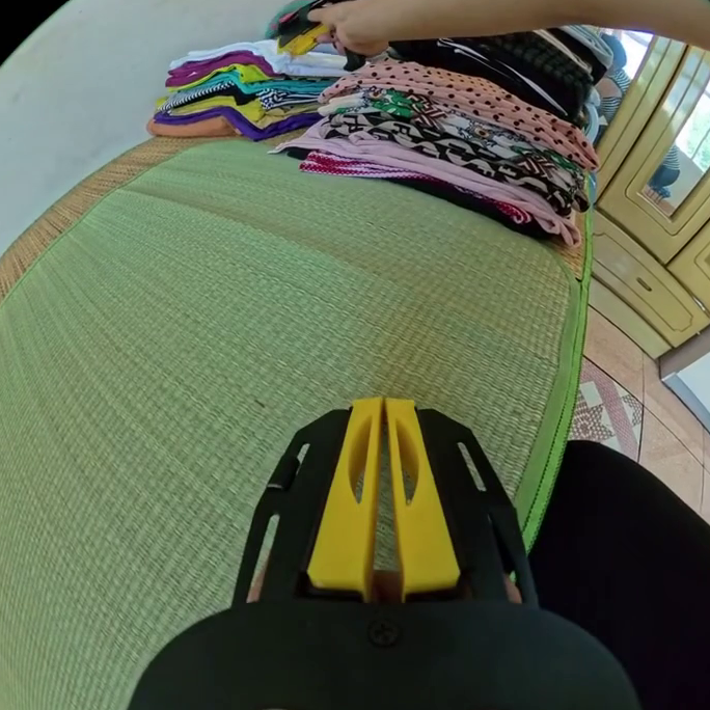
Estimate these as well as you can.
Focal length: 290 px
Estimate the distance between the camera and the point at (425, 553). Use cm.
5.8 cm
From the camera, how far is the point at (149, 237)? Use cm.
30.6 cm
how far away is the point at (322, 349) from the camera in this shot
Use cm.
21.5 cm
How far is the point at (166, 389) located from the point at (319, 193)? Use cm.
28.8 cm
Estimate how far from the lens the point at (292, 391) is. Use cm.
19.3 cm
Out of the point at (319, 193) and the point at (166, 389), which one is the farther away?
the point at (319, 193)
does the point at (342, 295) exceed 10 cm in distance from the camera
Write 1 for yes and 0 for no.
1
